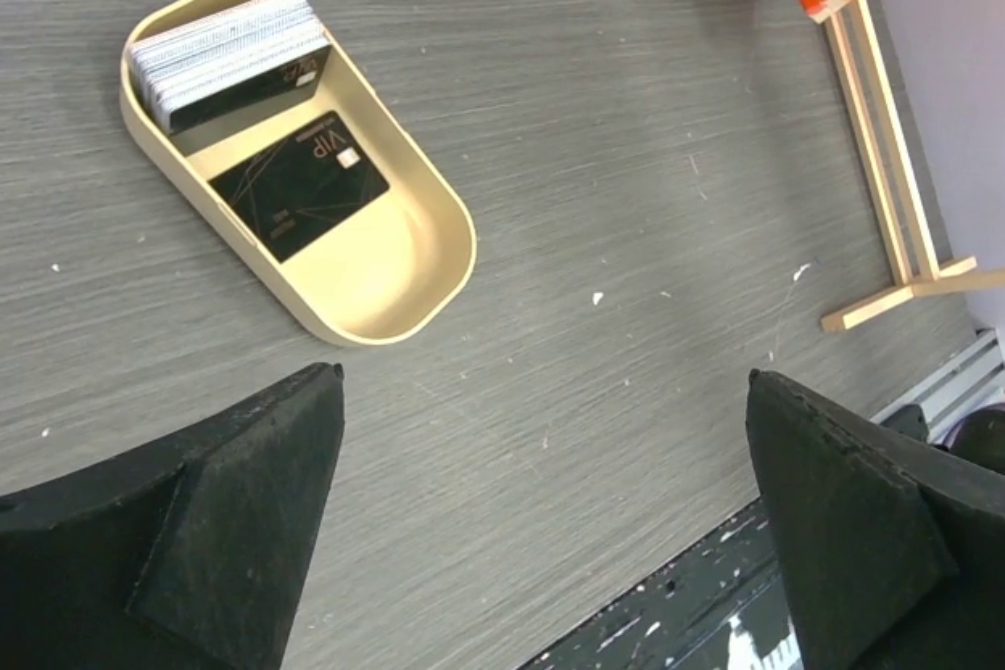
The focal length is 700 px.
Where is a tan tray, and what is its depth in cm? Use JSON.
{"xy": [366, 284], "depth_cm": 38.6}
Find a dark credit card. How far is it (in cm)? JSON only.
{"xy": [300, 187], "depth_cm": 37.1}
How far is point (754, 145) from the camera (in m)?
0.605
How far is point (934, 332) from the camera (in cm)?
73.4
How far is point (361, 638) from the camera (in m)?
0.362
